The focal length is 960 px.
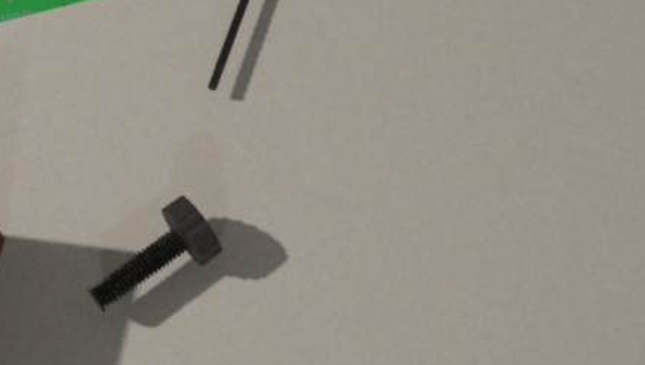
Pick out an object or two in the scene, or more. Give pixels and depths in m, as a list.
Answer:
- bolt [162, 252]: 0.321 m

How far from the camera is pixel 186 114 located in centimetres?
36.3

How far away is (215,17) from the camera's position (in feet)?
1.259

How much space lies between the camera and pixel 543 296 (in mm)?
331

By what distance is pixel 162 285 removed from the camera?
0.332 metres

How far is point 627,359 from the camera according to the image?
1.054 feet

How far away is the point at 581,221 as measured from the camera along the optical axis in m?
0.344

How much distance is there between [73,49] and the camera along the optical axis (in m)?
0.376

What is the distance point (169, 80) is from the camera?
0.370 metres
